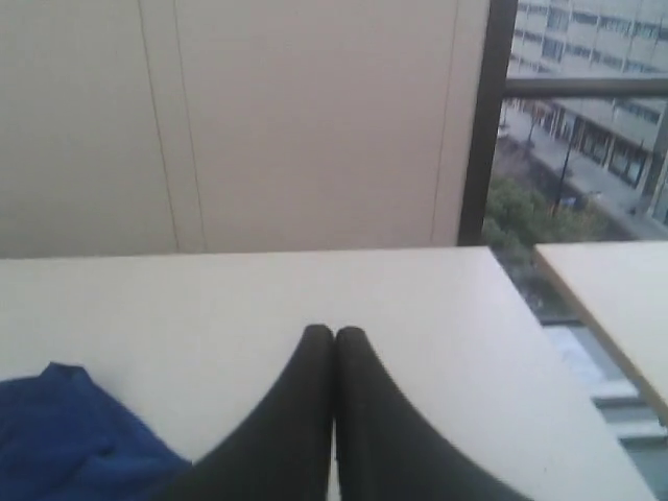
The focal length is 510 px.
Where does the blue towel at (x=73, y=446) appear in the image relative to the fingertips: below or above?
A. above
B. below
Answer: B.
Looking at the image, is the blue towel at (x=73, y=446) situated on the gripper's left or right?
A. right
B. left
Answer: B.
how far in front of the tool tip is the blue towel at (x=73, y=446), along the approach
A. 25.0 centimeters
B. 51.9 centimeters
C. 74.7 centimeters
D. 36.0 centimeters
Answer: A.
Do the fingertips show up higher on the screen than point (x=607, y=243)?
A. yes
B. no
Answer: B.
